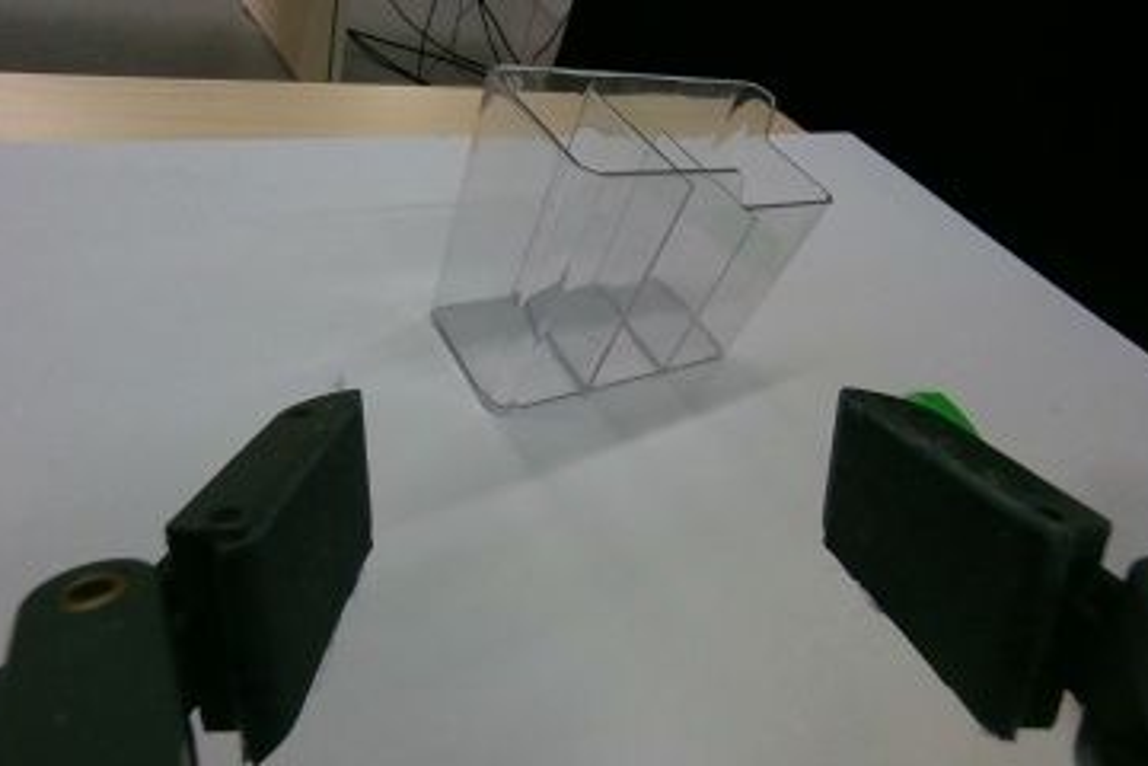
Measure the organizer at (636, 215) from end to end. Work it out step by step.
Real span ≈ 13.2 cm
Opposite edges: (450, 234), (790, 257)
Apparent span = √((790 − 450)² + (257 − 234)²) = 341 px
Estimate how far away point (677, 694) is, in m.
0.199
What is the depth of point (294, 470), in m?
0.076
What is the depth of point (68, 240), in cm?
24.8
